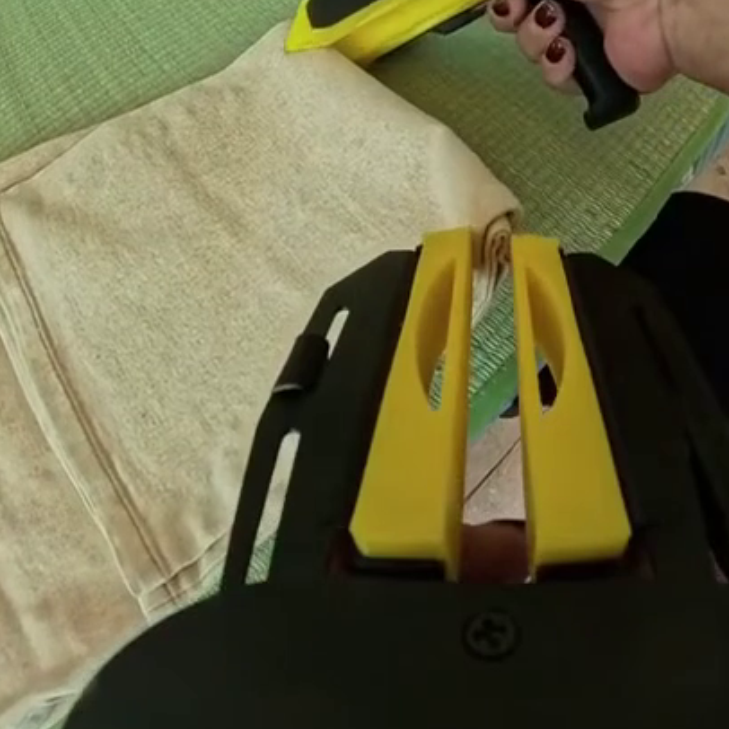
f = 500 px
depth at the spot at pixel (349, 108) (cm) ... 38.9
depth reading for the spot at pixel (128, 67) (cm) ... 45.4
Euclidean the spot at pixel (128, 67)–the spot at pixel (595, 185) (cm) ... 49.7
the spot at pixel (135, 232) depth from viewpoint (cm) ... 38.3
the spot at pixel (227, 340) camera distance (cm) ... 36.9
